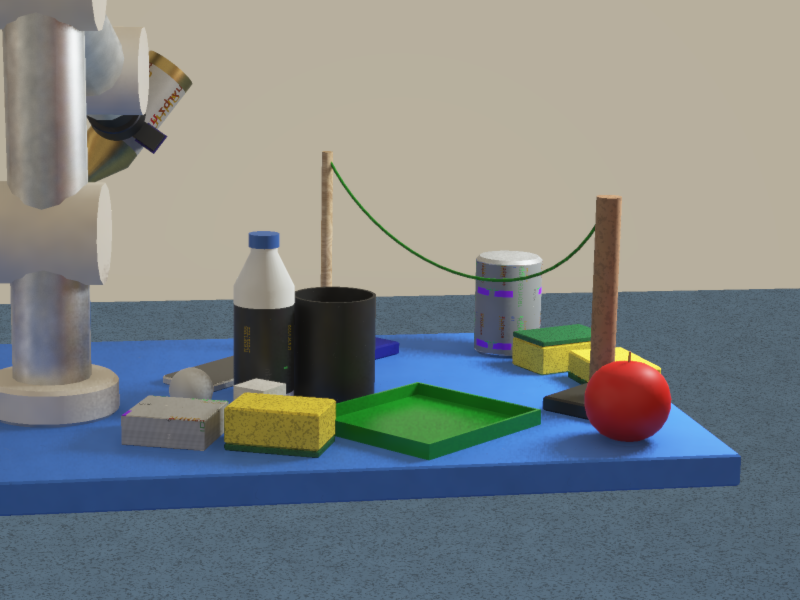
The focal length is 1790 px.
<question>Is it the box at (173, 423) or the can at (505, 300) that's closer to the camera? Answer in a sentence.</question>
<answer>Depth-wise, of the box at (173, 423) and the can at (505, 300), the nearer is the box.</answer>
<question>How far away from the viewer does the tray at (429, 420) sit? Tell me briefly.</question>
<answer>The tray at (429, 420) is at a depth of 1.71 metres.</answer>
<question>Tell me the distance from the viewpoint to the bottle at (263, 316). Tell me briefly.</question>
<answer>The depth of the bottle at (263, 316) is 1.73 metres.</answer>
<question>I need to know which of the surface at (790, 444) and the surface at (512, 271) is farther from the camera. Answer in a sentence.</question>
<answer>Of the surface at (790, 444) and the surface at (512, 271), the more remote from the camera is the surface at (790, 444).</answer>
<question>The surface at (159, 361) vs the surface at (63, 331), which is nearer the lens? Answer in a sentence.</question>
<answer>Weighing the surface at (159, 361) against the surface at (63, 331) for camera distance, the nearer is the surface at (63, 331).</answer>
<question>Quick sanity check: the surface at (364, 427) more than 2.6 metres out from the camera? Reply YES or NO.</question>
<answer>NO.</answer>
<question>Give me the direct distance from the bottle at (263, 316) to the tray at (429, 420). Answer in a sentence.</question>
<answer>In the real scene, the bottle at (263, 316) and the tray at (429, 420) are separated by 0.19 metres, point to point.</answer>
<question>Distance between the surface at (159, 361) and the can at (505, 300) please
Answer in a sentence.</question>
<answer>The 3D distance between the surface at (159, 361) and the can at (505, 300) comes to 0.38 metres.</answer>
